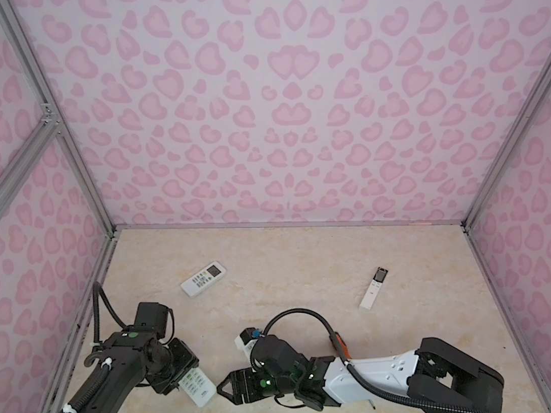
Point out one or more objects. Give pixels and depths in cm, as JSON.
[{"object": "slim white remote with display", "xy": [375, 284], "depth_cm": 106.0}]
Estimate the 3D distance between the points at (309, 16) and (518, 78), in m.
0.535
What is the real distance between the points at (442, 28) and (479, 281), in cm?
67.3
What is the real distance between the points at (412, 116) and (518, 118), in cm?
27.6
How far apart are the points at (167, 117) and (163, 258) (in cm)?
40.8
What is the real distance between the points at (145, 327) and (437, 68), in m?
0.881
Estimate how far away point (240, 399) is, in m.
0.758
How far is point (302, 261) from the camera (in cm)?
113.9
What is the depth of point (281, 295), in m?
1.061
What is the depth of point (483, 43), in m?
0.858
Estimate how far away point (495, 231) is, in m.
1.155
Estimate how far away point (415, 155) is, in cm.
108.2
